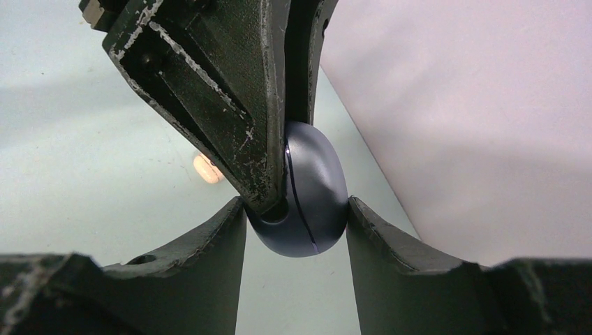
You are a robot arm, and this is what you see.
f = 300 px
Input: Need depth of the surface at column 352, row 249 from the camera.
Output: Estimated at 133 mm.
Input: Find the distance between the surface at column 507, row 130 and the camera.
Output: Depth: 471 mm.
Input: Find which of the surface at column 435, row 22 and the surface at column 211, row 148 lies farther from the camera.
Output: The surface at column 435, row 22 lies farther out.
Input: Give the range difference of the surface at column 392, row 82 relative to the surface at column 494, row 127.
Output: 115 mm.
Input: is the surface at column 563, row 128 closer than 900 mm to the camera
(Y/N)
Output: Y
